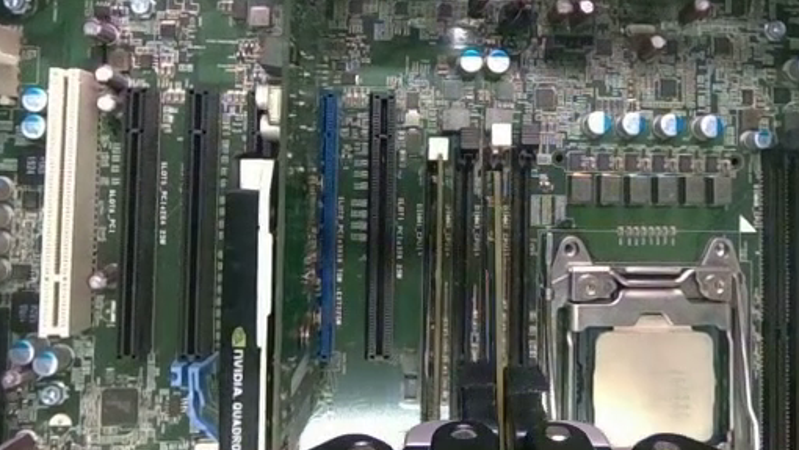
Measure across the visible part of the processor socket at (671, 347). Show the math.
Physical size ≈ 7.3 cm
Endpoints: (547, 346), (749, 348)
Size in pixels = √((749 − 547)² + (348 − 346)²) = 202 px
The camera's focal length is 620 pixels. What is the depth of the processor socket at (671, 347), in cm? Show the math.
Distance = focal length × physical size / size in pixels = 620 × 7.3 / 202 = 22.4 cm
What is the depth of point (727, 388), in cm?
22.1
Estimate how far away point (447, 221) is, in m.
0.216
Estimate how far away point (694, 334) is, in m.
0.217
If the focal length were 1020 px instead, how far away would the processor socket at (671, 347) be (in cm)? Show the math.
Distance = focal length × physical size / size in pixels = 1020 × 7.3 / 202 = 36.9 cm
